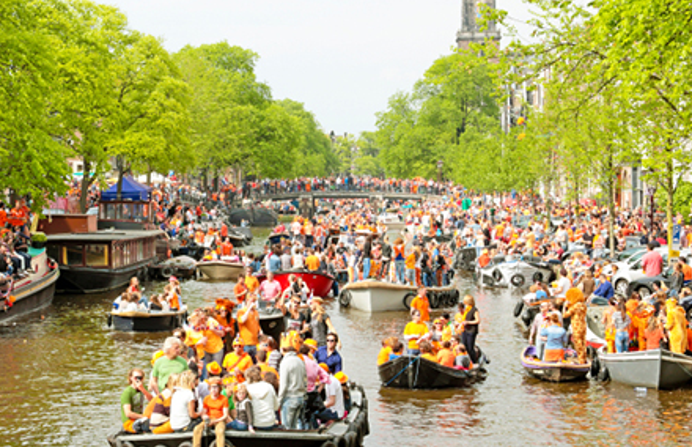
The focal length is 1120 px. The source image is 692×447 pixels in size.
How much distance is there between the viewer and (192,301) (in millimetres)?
42865

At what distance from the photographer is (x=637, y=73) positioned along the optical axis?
24079 millimetres

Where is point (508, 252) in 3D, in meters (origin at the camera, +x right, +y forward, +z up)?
(7.75, 54.44, -1.38)

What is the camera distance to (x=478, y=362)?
26.8 m

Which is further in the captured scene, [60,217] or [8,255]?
[60,217]

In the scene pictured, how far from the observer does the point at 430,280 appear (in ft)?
142

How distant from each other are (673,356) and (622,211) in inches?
2002

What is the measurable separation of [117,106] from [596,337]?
3886 centimetres

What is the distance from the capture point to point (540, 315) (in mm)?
27470

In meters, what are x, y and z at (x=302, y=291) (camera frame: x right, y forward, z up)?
(-1.45, 37.51, -2.27)

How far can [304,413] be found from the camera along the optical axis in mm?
16647

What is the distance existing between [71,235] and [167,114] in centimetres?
2099

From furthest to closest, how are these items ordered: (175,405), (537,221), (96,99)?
(537,221) > (96,99) > (175,405)

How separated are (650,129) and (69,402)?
20579 mm

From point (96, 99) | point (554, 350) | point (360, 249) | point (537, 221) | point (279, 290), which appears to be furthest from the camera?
point (537, 221)

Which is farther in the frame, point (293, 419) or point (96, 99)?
point (96, 99)

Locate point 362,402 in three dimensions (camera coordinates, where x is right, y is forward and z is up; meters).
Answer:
(0.27, 19.11, -3.00)

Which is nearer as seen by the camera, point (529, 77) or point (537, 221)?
point (529, 77)

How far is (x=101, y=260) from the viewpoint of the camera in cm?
4621

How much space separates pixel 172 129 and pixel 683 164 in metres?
39.7

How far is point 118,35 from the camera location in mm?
67676

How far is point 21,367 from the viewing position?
88.3ft

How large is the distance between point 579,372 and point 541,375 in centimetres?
85
